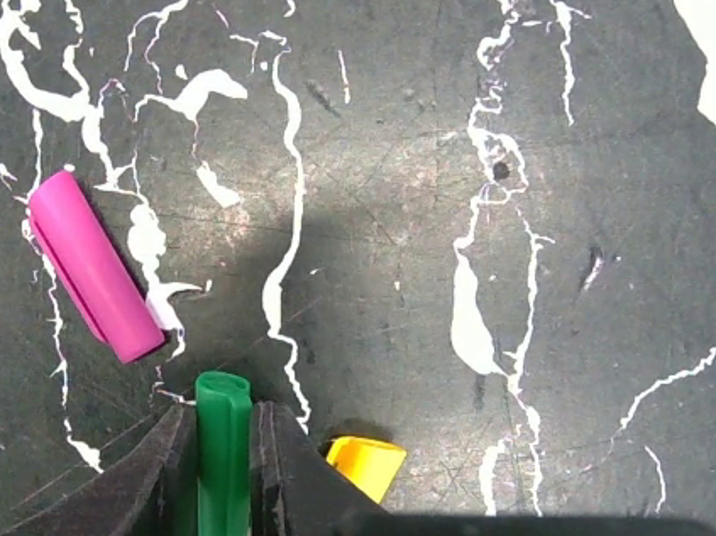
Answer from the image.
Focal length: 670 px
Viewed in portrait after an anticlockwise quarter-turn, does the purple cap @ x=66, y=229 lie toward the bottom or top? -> bottom
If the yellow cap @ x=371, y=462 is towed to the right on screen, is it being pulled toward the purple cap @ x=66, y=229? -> no
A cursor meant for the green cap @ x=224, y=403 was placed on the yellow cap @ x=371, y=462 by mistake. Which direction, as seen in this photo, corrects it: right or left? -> left
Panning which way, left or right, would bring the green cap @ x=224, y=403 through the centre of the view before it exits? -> left
